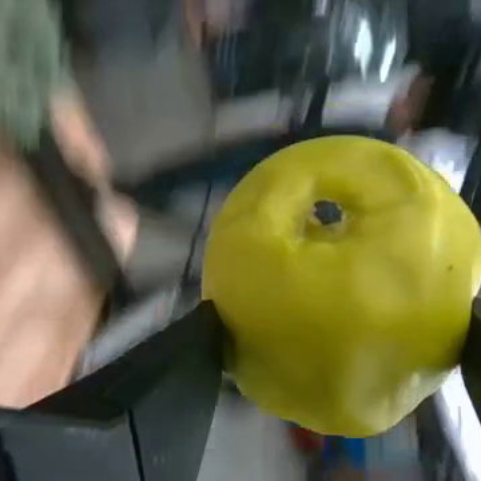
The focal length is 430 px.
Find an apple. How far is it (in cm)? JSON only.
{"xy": [341, 279], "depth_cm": 8.5}
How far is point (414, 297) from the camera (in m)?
0.086
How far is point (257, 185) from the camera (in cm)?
10.0
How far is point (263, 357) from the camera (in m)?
0.093
